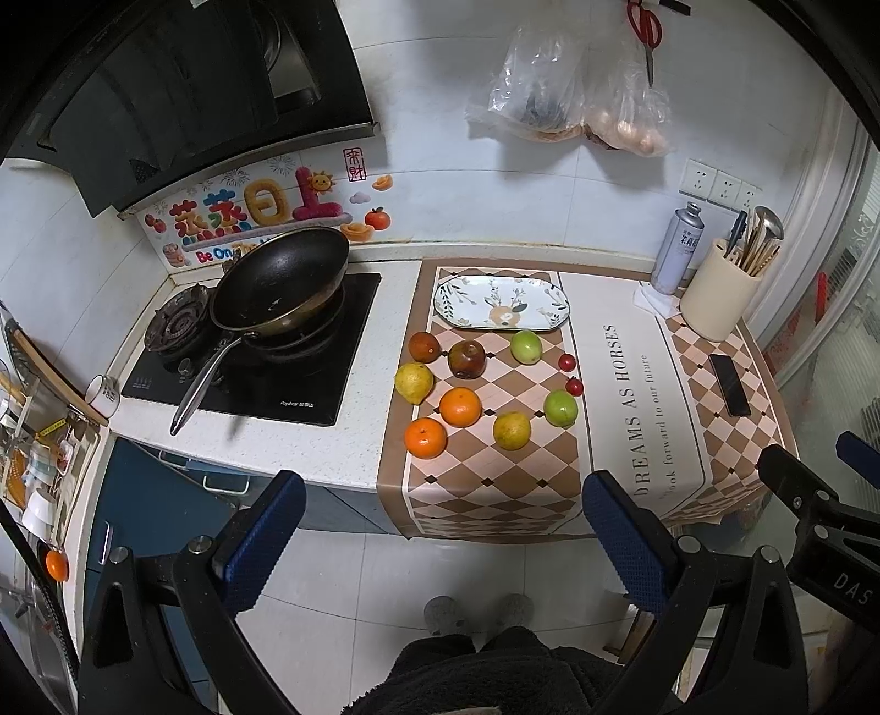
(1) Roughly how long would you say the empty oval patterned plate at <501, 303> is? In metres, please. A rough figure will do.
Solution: 0.28
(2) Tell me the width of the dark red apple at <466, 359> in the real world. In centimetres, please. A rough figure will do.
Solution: 6
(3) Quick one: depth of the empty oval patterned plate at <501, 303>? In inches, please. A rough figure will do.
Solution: 27
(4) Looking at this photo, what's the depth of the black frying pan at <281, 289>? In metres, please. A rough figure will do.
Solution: 0.68
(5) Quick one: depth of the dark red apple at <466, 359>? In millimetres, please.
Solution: 554
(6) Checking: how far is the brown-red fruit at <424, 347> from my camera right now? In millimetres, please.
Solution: 584
